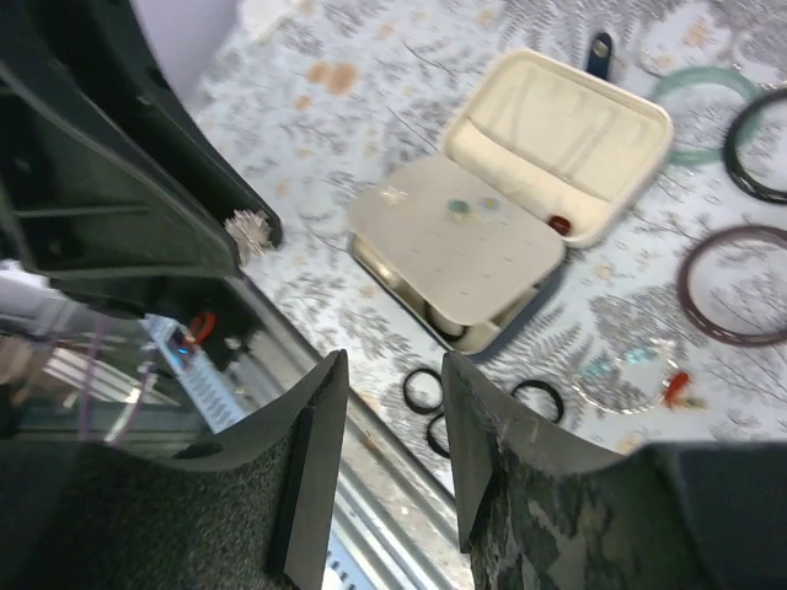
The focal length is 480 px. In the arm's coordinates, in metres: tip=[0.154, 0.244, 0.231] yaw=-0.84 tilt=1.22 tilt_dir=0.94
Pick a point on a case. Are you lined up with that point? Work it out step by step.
Case: pixel (547, 141)
Going straight down, the gripper lands at: (555, 406)
Offset right in the picture ≈ 0.017 m
Offset up in the picture ≈ 0.196 m
Picture right, in the arm's axes = (cos(yaw), sin(yaw)) = (cos(-0.84), sin(-0.84)) = (0.667, -0.745)
Picture up, in the arm's axes = (-sin(yaw), cos(yaw)) = (0.745, 0.667)
Move = offset right * picture right + offset up * picture up = 0.017 * (0.667, -0.745) + 0.196 * (0.745, 0.667) = (0.157, 0.118) m
Target = tip + move = (0.154, 0.244) + (0.157, 0.118) = (0.311, 0.362) m
Distance to move = sqrt(0.157^2 + 0.118^2) = 0.196 m
Lined up (within 0.02 m)? 0.196 >= 0.02, so no
